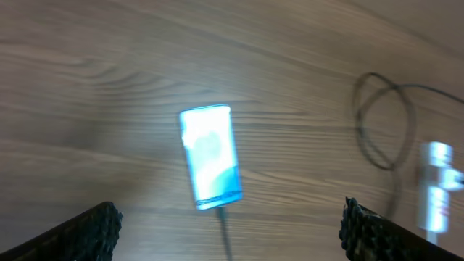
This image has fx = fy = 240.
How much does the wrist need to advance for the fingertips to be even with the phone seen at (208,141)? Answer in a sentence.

The phone seen at (208,141) lies ahead of the gripper tips, along the gripper axis, by 25.1 cm.

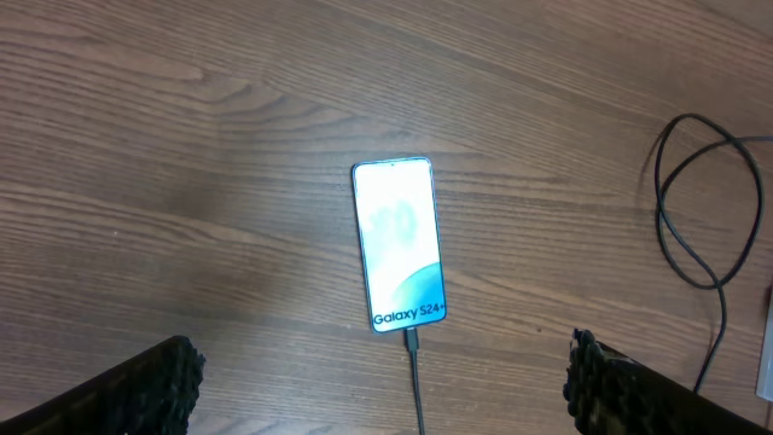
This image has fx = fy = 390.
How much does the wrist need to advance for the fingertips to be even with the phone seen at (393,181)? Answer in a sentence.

The phone seen at (393,181) lies ahead of the gripper tips, along the gripper axis, by 26.7 cm.

